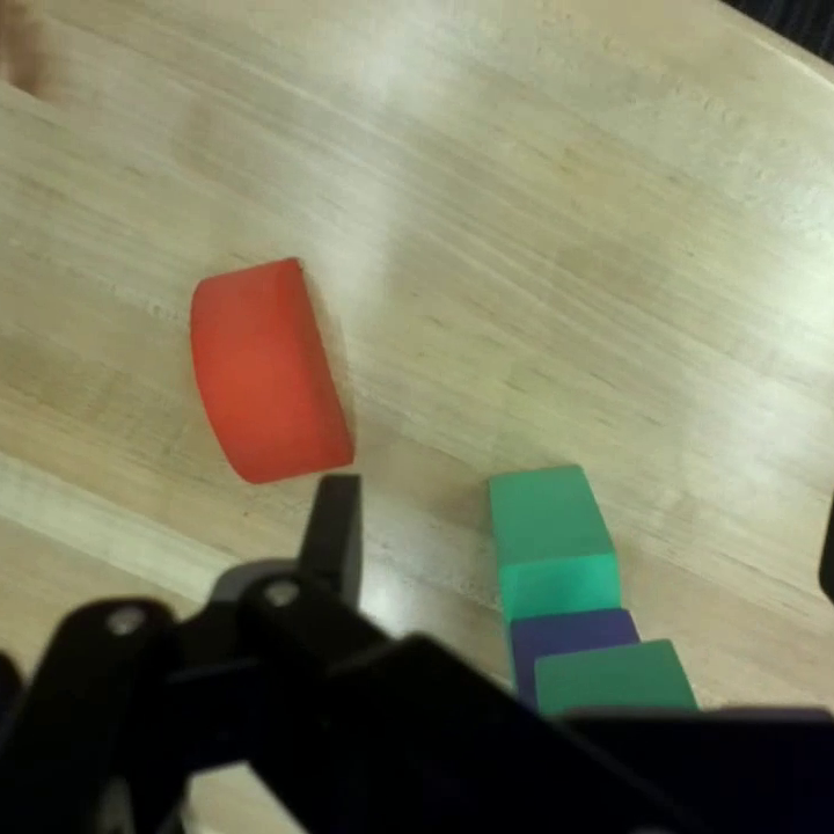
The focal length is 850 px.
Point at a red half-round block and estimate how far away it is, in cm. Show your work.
Position in the image: (266, 372)
Edges: (233, 271), (295, 477)
Span in pixels = √((295 - 233)² + (477 - 271)²) = 215 px
Real span ≈ 7.7 cm
Depth = focal length × real span / span in pixels = 850 × 7.7 / 215 = 30.4 cm
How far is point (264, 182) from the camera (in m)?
0.304
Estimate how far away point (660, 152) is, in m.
0.296
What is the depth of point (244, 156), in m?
0.301
